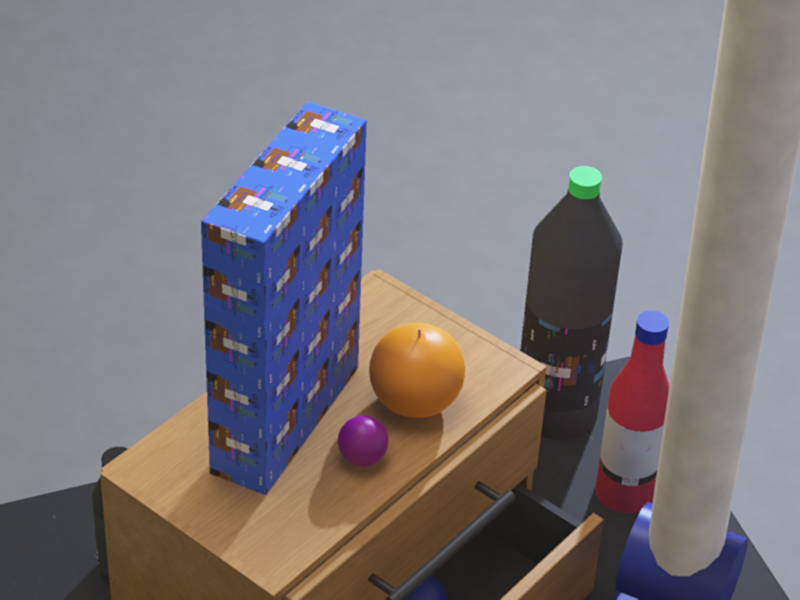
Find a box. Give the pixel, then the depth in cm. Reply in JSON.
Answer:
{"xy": [283, 294], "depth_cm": 155.7}

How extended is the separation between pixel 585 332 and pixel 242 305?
20.72 inches

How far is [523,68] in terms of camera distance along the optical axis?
3.945 metres

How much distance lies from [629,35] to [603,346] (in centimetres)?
214.4

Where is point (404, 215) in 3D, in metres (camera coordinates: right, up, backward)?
(0.008, 0.152, -3.586)

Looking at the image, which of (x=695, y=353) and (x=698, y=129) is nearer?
(x=695, y=353)

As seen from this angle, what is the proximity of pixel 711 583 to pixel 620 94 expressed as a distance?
2245 mm

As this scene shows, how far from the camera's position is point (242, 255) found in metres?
1.504

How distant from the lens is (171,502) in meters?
1.659

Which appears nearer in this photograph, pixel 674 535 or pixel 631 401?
pixel 674 535

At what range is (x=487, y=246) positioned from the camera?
3530mm

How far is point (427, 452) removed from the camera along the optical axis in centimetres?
171.4

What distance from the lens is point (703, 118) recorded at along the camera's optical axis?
3843 millimetres

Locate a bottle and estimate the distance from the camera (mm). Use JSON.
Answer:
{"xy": [572, 304], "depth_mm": 1940}

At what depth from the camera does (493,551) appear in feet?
6.334

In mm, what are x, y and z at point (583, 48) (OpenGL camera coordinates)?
(368, 504, -4006)

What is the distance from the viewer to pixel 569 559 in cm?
181.1

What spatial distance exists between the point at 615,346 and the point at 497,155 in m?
0.547

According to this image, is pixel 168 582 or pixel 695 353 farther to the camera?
pixel 168 582
